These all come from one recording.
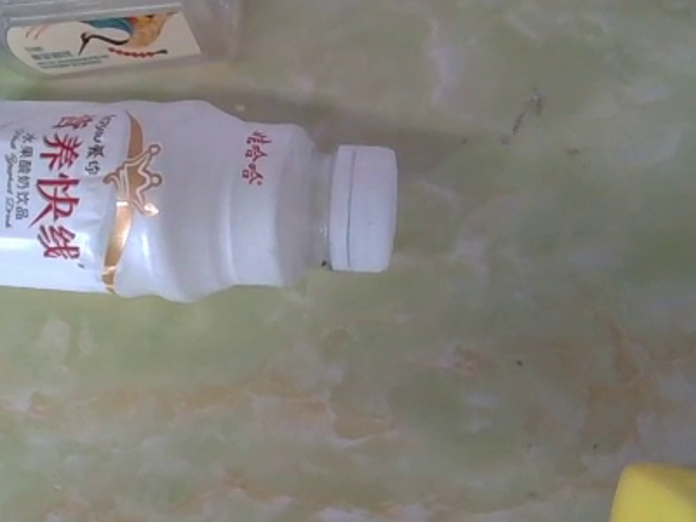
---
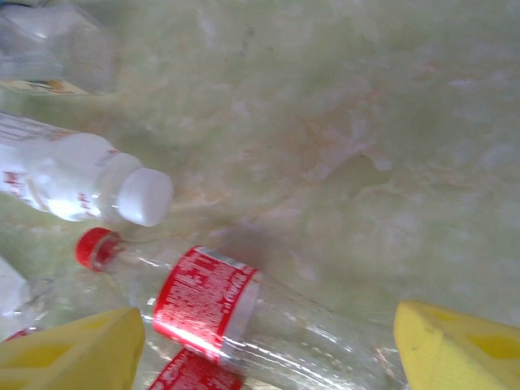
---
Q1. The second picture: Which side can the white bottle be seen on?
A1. Left.

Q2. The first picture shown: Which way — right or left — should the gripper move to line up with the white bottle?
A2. Left.

